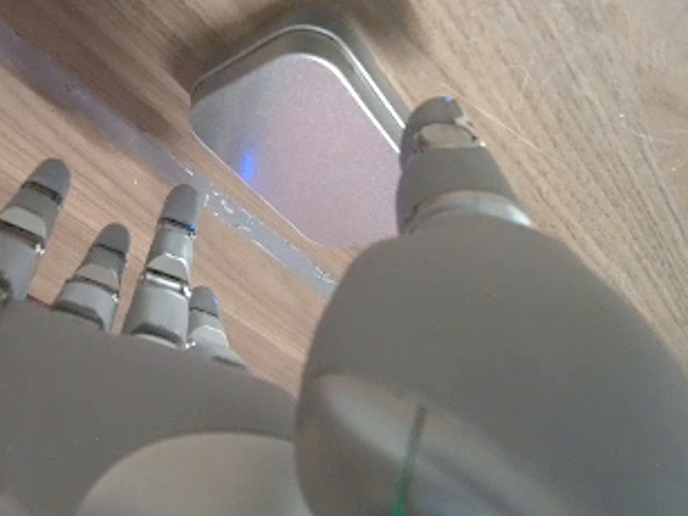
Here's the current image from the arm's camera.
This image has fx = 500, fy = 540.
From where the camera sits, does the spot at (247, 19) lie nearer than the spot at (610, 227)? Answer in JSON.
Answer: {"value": true}
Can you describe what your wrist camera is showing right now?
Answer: My grey robotic hand fills the lower part of the view, with its jointed fingers on the left and a thick thumb on the right. Beyond it, a silvery metal object with rounded corners rests on a wood-grain surface. A strip of clear, shiny material runs diagonally across the surface.
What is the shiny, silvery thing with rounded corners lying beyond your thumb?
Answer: A metal tin, by the look of it
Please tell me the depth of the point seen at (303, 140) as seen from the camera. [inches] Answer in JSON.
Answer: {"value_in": 6.6}
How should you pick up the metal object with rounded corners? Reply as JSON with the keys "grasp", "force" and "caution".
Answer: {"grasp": "pinch it by opposite side edges between thumb and fingers", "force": "gentle to moderate", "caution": "the smooth metal may slip, and it may be a container that could open, so keep it level"}
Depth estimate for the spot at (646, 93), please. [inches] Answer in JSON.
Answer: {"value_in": 6.9}
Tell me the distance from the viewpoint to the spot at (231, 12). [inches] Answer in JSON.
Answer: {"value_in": 6.0}
